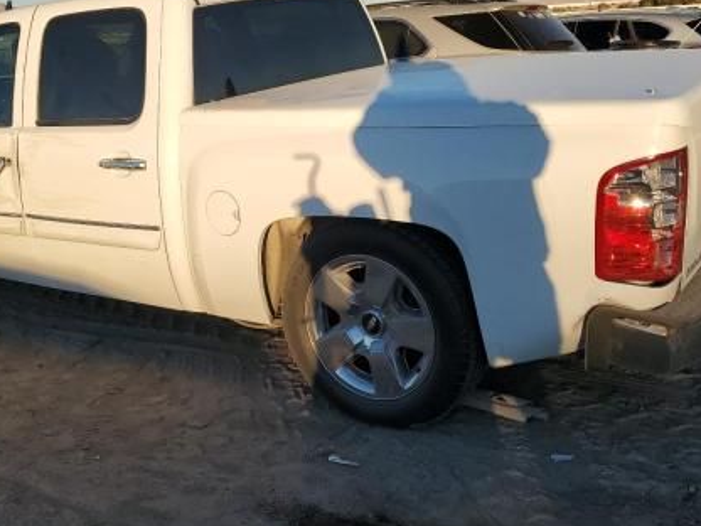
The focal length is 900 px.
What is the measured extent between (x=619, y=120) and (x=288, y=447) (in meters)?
1.80

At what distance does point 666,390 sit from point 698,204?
1149 millimetres

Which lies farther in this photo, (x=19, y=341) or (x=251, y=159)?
(x=19, y=341)

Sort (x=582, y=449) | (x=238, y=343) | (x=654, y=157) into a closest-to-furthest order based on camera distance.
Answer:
(x=654, y=157) → (x=582, y=449) → (x=238, y=343)

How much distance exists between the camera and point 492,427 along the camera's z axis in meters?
3.76

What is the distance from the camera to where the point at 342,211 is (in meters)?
3.46

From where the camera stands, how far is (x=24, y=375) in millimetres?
4527

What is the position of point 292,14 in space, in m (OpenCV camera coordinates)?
(-0.31, -1.32, 4.75)

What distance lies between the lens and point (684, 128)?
2916mm

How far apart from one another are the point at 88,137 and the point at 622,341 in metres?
2.49

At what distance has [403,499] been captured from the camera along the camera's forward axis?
3.25 m

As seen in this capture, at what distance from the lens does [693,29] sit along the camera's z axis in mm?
13594

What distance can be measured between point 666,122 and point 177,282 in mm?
2195

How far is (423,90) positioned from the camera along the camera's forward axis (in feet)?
11.7

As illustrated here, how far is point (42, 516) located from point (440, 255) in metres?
1.74

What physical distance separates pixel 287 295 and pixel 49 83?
1.68 m

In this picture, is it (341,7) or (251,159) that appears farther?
(341,7)

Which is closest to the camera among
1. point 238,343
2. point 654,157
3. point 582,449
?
point 654,157

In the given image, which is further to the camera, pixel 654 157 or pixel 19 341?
pixel 19 341

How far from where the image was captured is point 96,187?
13.5 ft

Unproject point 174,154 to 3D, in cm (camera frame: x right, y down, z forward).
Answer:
(-75, -47, 382)

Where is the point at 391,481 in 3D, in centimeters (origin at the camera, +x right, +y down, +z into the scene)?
(15, 80, 338)

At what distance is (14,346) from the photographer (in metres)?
4.92
